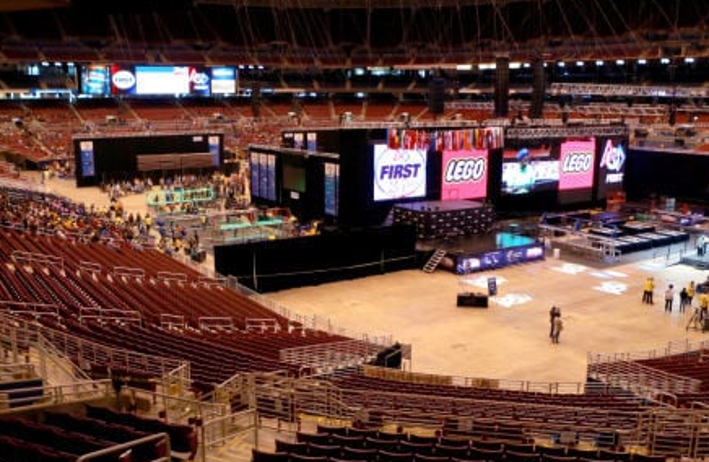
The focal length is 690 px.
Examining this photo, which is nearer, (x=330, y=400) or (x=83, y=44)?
(x=330, y=400)

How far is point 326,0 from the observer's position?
76.3 meters

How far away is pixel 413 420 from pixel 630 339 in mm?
13593

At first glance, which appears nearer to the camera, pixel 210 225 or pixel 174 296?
pixel 174 296

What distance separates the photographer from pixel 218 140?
54.2 metres

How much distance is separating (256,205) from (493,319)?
1982cm

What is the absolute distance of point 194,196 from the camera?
41.4m

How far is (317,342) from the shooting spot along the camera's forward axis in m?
18.4

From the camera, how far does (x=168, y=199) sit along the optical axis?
40498mm

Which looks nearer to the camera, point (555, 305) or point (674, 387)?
point (674, 387)

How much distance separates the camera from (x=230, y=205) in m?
40.2

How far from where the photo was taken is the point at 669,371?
1701cm

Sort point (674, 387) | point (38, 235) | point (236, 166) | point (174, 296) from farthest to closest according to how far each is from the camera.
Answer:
point (236, 166) > point (38, 235) > point (174, 296) > point (674, 387)

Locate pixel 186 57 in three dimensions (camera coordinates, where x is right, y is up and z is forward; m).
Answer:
(-17.36, 17.84, 70.47)

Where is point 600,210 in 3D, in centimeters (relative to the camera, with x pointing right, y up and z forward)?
(1519, 125, 4278)

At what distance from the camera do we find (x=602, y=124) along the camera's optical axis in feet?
137

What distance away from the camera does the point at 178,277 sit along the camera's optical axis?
24.0m

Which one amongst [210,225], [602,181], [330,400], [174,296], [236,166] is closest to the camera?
[330,400]

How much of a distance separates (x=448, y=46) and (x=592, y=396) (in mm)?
62161

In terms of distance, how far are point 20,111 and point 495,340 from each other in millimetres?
53295

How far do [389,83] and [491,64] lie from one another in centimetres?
1321

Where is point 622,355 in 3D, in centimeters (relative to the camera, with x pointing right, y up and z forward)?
(802, -374, 2077)

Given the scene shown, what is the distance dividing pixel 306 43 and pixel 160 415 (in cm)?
7053
